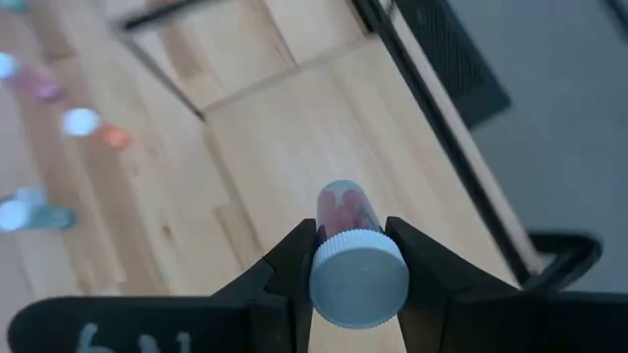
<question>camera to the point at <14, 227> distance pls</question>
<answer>Roughly 27.3 cm from the viewpoint.</answer>
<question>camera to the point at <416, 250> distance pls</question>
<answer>Roughly 7.8 cm from the viewpoint.</answer>
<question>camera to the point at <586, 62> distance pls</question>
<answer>Roughly 130.1 cm from the viewpoint.</answer>
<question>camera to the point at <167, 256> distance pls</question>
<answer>Roughly 33.2 cm from the viewpoint.</answer>
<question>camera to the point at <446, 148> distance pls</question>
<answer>Roughly 33.2 cm from the viewpoint.</answer>
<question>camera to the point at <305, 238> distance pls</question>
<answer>Roughly 8.9 cm from the viewpoint.</answer>
